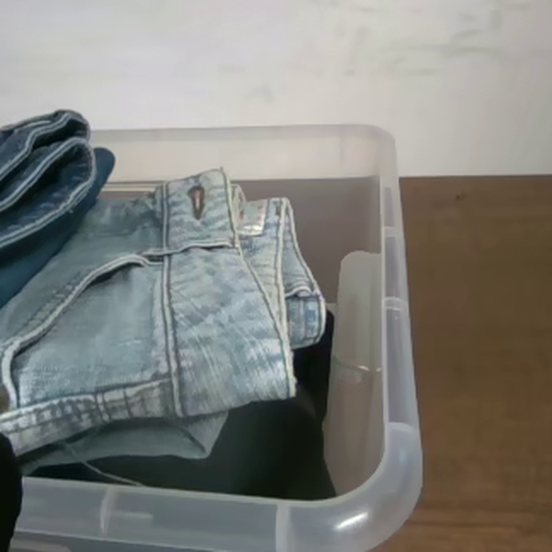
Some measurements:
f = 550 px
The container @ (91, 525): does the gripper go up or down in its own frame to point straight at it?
To aim directly at the container @ (91, 525), the end effector must shift, in its own frame, down.
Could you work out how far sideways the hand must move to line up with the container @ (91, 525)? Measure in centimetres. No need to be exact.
My estimate is 4 cm to the left.
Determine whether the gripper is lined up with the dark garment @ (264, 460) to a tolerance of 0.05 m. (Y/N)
N
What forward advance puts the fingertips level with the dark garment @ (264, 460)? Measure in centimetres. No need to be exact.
Roughly 11 cm ahead of the tips.
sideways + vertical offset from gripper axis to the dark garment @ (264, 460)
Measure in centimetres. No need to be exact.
You'd move 1 cm to the left and 10 cm down.
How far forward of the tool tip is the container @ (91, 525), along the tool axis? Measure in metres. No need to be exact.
0.02 m along the approach axis.
